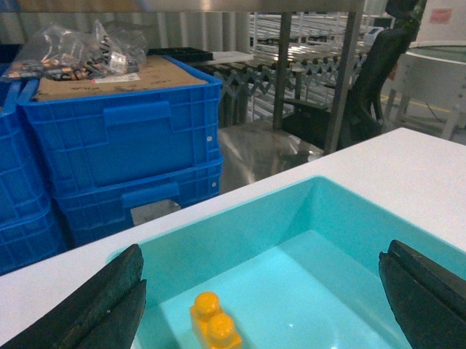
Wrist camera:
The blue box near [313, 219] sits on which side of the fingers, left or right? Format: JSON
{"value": "right"}
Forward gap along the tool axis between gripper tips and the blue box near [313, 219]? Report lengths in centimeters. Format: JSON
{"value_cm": 30.0}
